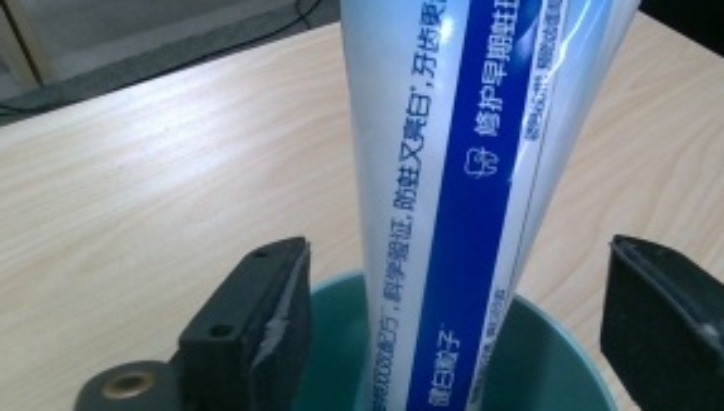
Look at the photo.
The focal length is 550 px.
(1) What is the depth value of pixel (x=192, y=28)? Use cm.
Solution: 168.8 centimeters, roughly.
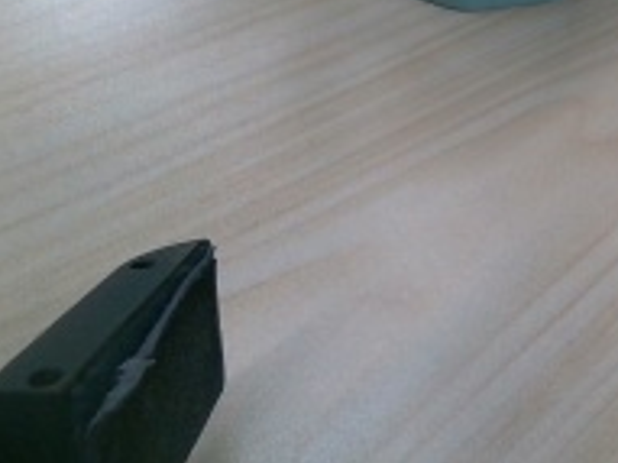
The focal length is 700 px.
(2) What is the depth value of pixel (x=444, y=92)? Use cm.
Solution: 16.4 centimeters, roughly.
